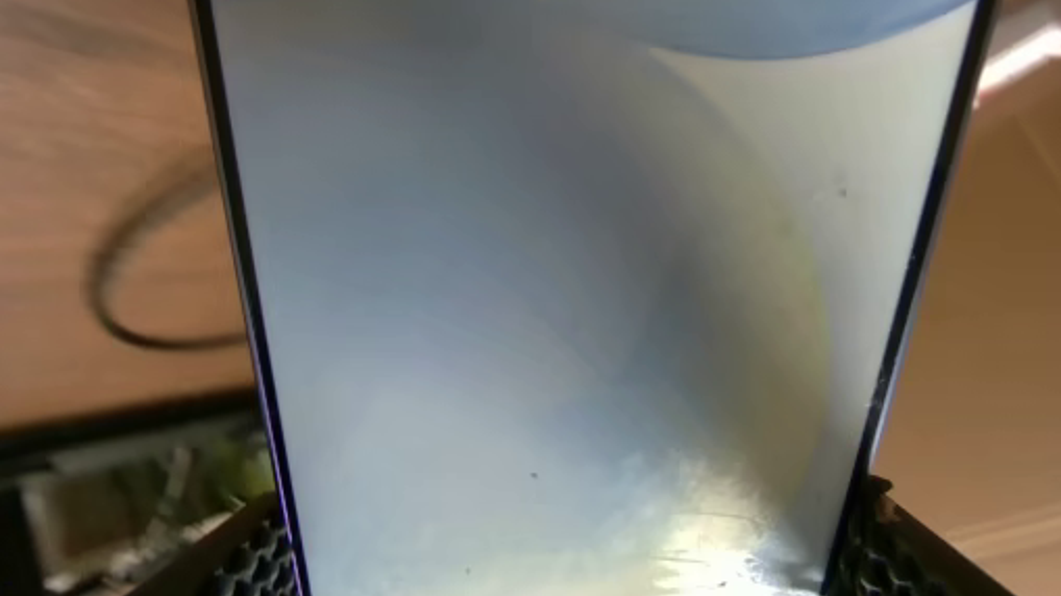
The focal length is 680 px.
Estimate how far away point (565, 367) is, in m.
0.077
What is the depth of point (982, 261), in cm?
78.3
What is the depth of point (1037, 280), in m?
0.757
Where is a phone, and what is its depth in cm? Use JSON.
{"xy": [590, 126], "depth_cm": 6.6}
